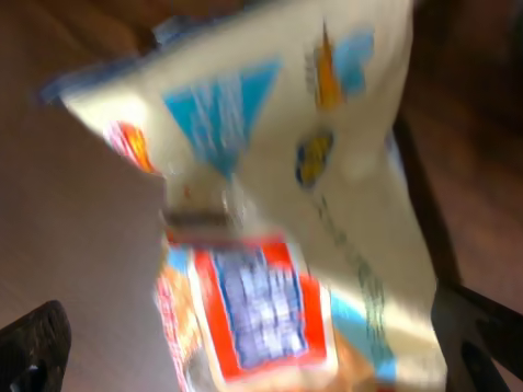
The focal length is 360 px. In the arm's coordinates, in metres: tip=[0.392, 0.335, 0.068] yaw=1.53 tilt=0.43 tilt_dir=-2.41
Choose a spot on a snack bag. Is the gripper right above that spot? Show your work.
Snack bag: at (249, 114)
Where the gripper would land: (265, 285)
Offset right in the picture ≈ 0.003 m
Offset up in the picture ≈ 0.055 m
Picture right, in the arm's axes = (cos(yaw), sin(yaw)) = (cos(1.53), sin(1.53)) = (0.041, 0.999)
Picture up, in the arm's axes = (-sin(yaw), cos(yaw)) = (-0.999, 0.041)
Move = offset right × picture right + offset up × picture up = 0.003 × (0.041, 0.999) + 0.055 × (-0.999, 0.041) = (-0.055, 0.005) m
New position = tip + move = (0.392, 0.335) + (-0.055, 0.005) = (0.337, 0.340) m
Distance to move = √((-0.055)² + 0.005²) = 0.055 m
Lined up (within 0.02 m)? 0.055 ≥ 0.02, so no
